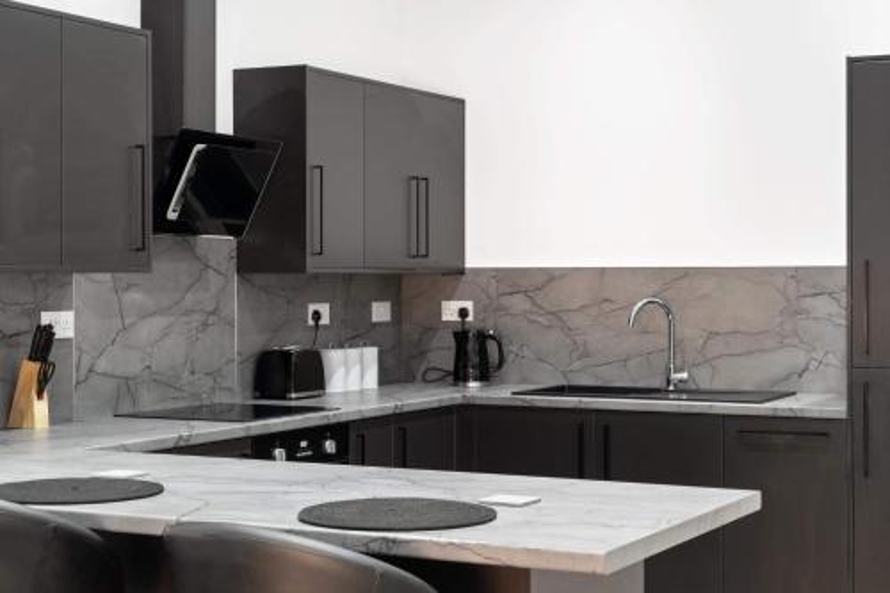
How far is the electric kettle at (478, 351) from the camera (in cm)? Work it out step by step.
Edges: (460, 318), (460, 384)
Real span ~ 27.8 cm
Span in the image = 384 - 318 = 66 px
Focal length ~ 1520 px
Distance from the camera = focal length * real span / span in the image = 1520 * 27.8 / 66 = 640.2 cm
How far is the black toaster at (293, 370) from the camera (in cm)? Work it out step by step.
Edges: (253, 373), (324, 373)
Real span ~ 27.0 cm
Span in the image = 324 - 253 = 71 px
Distance from the camera = focal length * real span / span in the image = 1520 * 27.0 / 71 = 578.0 cm
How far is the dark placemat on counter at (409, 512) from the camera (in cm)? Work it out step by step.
Edges: (297, 513), (496, 513)
Real span ~ 36.8 cm
Span in the image = 496 - 297 = 199 px
Distance from the camera = focal length * real span / span in the image = 1520 * 36.8 / 199 = 281.1 cm
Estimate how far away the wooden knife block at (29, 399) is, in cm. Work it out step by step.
Edges: (26, 358), (25, 429)
Real span ~ 21.7 cm
Span in the image = sqrt((26 - 25)**2 + (429 - 358)**2) = 71 px
Distance from the camera = focal length * real span / span in the image = 1520 * 21.7 / 71 = 464.6 cm
